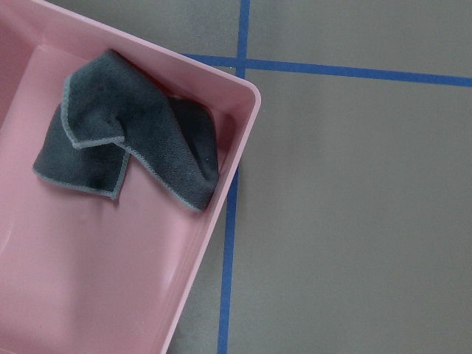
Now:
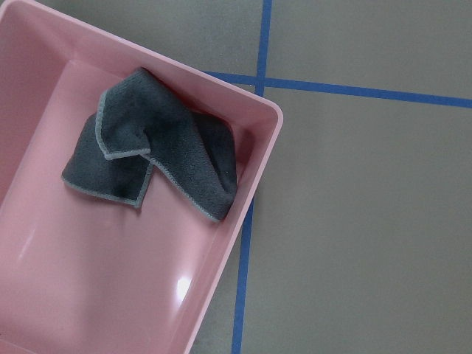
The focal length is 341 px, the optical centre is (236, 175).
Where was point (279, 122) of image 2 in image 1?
[256, 104]
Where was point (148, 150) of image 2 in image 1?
[122, 138]
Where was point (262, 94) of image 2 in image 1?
[243, 76]
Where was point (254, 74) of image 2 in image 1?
[235, 56]
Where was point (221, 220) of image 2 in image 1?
[203, 210]
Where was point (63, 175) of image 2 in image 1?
[34, 167]
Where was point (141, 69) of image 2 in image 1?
[109, 51]
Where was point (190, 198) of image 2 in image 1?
[169, 188]
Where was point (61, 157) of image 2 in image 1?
[32, 148]
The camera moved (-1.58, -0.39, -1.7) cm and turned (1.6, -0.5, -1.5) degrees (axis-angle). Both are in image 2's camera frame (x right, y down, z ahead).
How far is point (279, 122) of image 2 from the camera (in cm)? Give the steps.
In image 1: (256, 104)
Lens distortion: small
Corrected for the turn = (256, 104) rotated by (-1.6, 0.5, 1.5) degrees = (261, 114)
Disparity in x = 261 − 279 = -18 px
Pixels from centre = 261 − 236 = 25 px
Depth = (focal length × move right − pixels from centre × move ahead) / disparity = (341 × (-1.58) − 25 × (-1.7)) / (-18) = (-538.78 − (-42.5)) / (-18) = -496.28 / (-18) = 27.6 cm
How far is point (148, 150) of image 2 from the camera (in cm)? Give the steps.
In image 1: (122, 138)
Lens distortion: small
Corrected for the turn = (122, 138) rotated by (-1.6, 0.5, 1.5) degrees = (126, 145)
Disparity in x = 126 − 148 = -22 px
Pixels from centre = 126 − 236 = -110 px
Depth = (focal length × move right − pixels from centre × move ahead) / disparity = (341 × (-1.58) − (-110) × (-1.7)) / (-22) = (-538.78 − 187) / (-22) = -725.78 / (-22) = 33.0 cm
